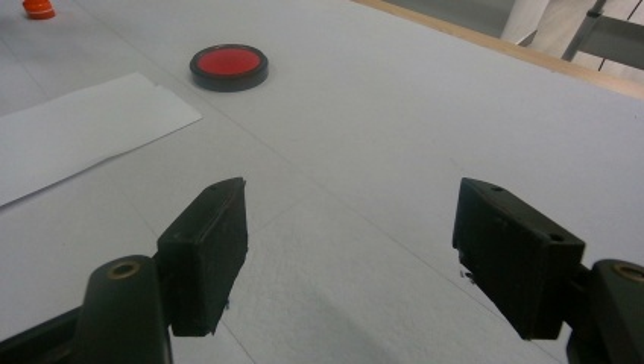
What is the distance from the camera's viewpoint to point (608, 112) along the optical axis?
28.5 centimetres

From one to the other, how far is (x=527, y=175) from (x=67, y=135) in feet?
1.051

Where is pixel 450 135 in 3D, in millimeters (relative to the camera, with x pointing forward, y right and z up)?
(251, 98, 35)

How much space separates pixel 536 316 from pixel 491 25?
169.2 centimetres

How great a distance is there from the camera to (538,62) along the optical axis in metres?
0.400

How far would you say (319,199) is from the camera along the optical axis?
199mm

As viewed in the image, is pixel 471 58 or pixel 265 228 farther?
pixel 471 58

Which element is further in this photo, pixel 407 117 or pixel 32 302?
pixel 407 117

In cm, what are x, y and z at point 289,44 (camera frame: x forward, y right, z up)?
(35.4, -3.4, 14.7)

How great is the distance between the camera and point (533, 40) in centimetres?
195.5

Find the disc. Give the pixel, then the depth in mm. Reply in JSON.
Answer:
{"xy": [230, 64], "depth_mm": 292}

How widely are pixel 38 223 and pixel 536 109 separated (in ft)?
1.201

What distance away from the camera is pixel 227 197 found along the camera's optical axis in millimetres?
83

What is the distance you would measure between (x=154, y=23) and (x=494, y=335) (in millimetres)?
437

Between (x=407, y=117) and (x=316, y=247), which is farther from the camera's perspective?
(x=407, y=117)

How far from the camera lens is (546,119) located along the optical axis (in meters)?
0.274

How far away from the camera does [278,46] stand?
350 millimetres

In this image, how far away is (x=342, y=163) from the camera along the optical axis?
0.223 m
